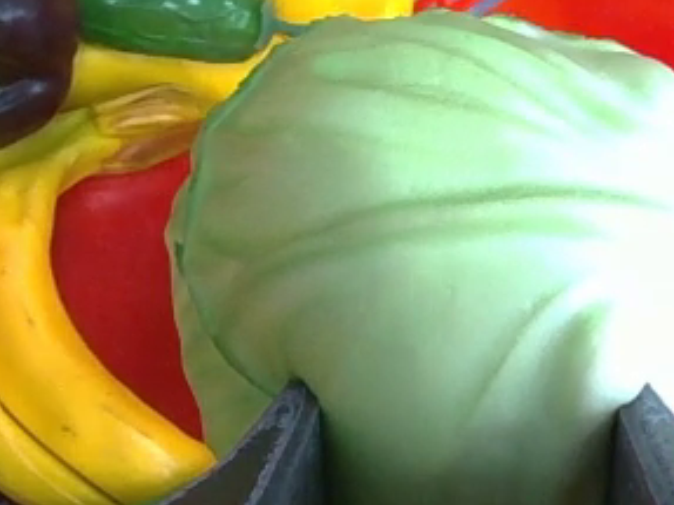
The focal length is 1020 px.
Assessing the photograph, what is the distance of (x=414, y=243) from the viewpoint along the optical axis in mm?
127

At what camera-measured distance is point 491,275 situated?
12.4 cm

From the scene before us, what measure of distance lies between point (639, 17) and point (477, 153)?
16.9 cm

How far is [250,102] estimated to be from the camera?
0.148 m

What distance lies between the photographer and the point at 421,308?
0.125 m

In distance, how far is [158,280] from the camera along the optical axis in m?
0.348

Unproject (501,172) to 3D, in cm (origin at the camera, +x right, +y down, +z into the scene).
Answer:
(2.1, -1.0, 12.9)

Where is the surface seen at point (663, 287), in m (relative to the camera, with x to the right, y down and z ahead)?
(0.043, 0.005, 0.128)

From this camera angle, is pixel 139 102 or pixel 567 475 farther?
pixel 139 102

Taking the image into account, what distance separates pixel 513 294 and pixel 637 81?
42 mm

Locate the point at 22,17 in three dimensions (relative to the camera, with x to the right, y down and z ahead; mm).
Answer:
(-82, -62, 285)

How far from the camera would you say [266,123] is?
14.3 cm

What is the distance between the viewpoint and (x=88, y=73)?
1.100 feet

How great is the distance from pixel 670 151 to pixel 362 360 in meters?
0.052

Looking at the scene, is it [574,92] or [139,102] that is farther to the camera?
[139,102]

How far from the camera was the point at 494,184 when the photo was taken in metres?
0.128

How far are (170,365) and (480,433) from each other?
22.7 cm

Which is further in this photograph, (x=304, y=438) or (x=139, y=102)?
(x=139, y=102)

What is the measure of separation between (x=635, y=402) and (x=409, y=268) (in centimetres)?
3.3

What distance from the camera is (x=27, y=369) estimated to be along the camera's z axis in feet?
0.950

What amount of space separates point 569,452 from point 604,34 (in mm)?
195
